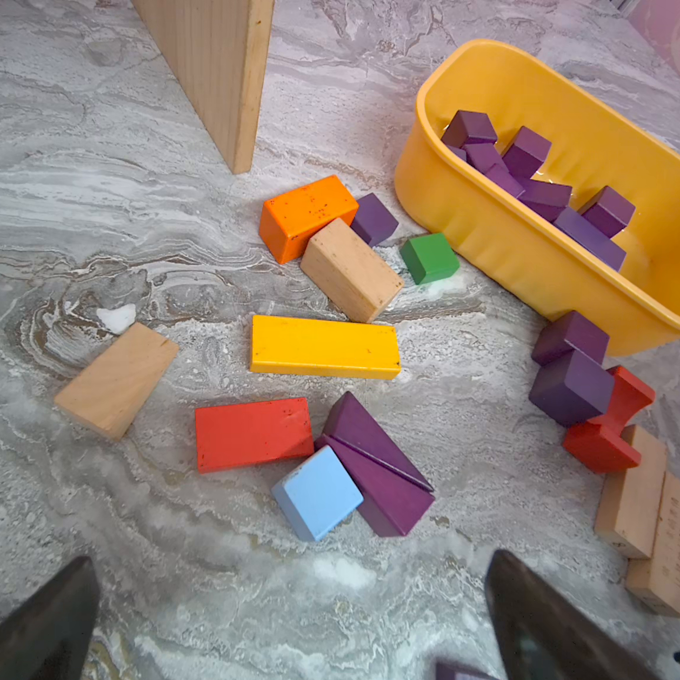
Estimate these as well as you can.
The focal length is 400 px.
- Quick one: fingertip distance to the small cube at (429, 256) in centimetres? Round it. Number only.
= 24
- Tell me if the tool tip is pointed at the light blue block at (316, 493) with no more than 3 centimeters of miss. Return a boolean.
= False
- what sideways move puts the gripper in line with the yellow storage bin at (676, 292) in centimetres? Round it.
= 29 to the right
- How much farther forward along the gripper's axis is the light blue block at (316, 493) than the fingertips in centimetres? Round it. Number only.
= 7
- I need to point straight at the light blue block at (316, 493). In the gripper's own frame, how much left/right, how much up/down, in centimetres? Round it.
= 1 to the right / 5 down
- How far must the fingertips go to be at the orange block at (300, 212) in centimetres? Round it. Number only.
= 20
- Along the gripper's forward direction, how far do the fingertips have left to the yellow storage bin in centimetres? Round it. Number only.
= 22
